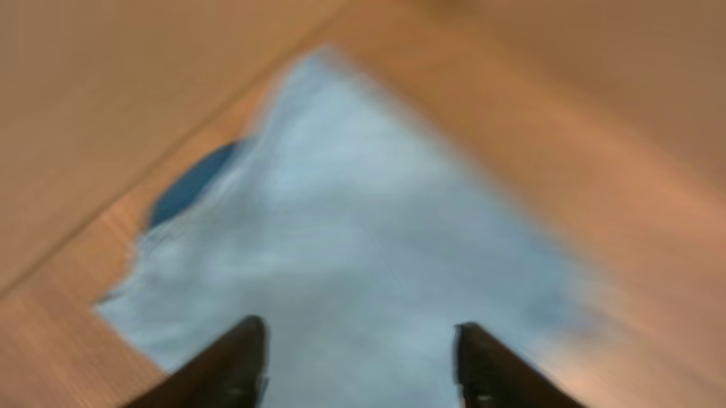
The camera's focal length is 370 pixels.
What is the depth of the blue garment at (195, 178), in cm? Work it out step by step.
Physical span ≈ 10.8 cm
Opposite edges: (146, 228), (233, 141)
Span in the image = √((233 - 146)² + (228 - 141)²) = 123 px
Depth = focal length × physical span / span in the image = 370 × 10.8 / 123 = 32.5 cm
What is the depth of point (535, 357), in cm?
29.0
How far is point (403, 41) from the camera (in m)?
0.394
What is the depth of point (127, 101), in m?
0.282
